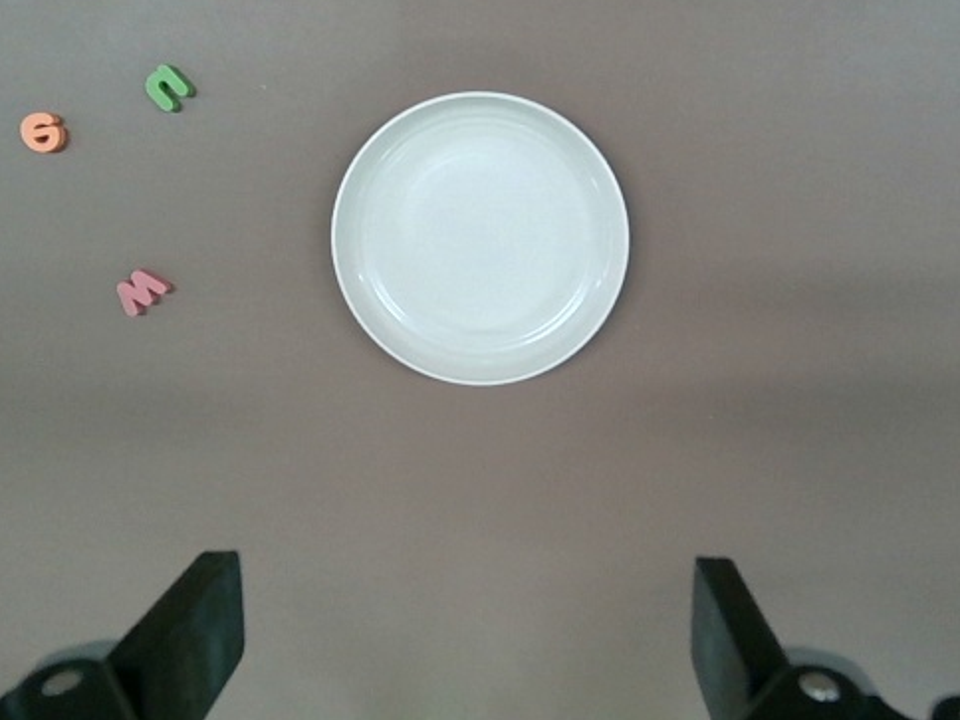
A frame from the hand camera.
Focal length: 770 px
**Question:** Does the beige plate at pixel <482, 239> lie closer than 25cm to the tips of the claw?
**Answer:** No.

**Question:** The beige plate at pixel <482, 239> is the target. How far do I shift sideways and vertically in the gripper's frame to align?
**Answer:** 1.4cm left and 5.5cm up.

